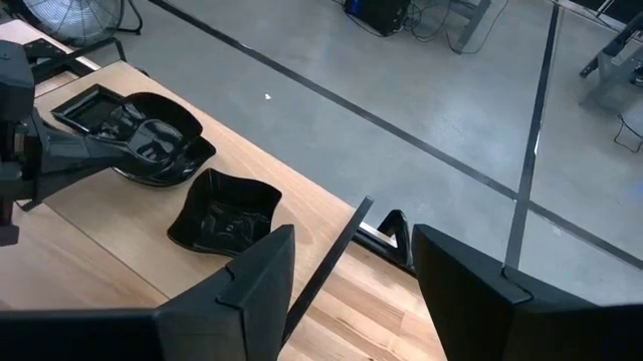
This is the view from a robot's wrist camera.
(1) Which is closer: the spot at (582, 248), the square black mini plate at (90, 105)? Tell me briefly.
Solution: The square black mini plate at (90, 105).
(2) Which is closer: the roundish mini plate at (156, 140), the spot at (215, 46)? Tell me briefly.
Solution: The roundish mini plate at (156, 140).
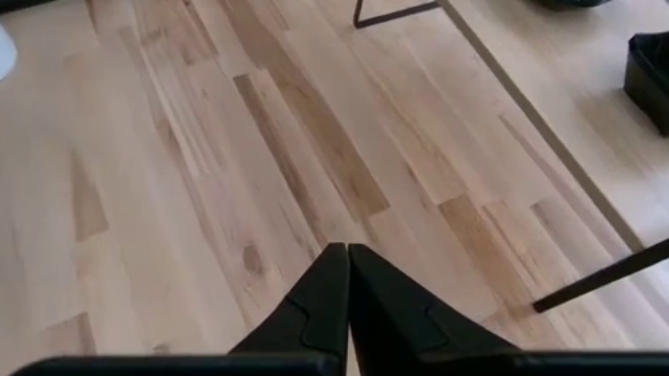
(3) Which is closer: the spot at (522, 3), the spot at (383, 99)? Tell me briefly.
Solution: The spot at (522, 3).
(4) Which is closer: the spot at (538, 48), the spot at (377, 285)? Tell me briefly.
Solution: The spot at (377, 285).
